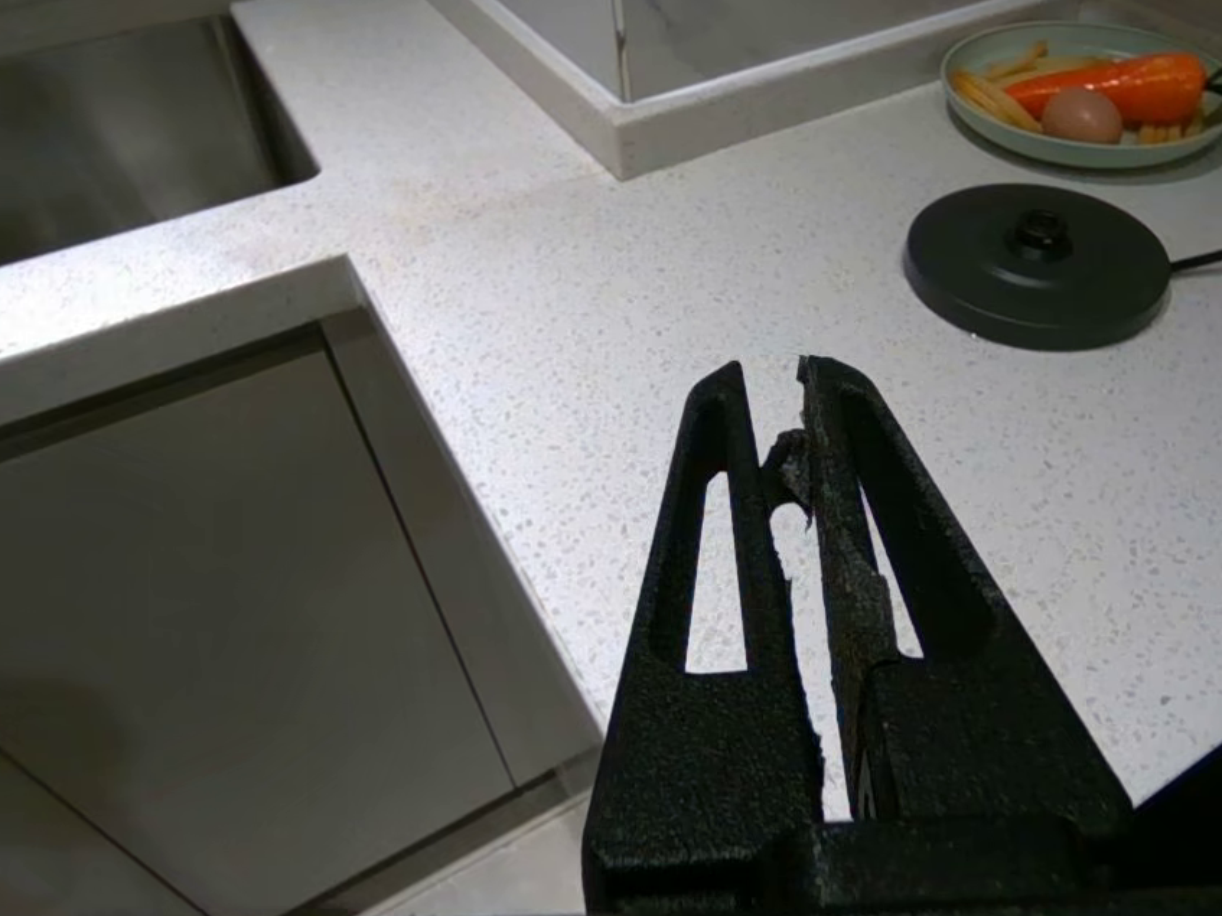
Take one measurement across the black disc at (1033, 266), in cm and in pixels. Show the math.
Actual span ≈ 14.0 cm
Endpoints: (906, 245), (1167, 288)
Span in pixels = sqrt((1167 - 906)^2 + (288 - 245)^2) = 265 px
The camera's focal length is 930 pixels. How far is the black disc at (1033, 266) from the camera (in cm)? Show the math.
Depth = focal length * actual span / span in pixels = 930 * 14.0 / 265 = 49.1 cm
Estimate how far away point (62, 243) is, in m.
0.93
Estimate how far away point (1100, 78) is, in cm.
61.6
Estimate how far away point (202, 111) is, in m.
0.93
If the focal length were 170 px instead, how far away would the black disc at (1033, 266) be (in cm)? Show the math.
Depth = focal length * actual span / span in pixels = 170 * 14.0 / 265 = 9.0 cm
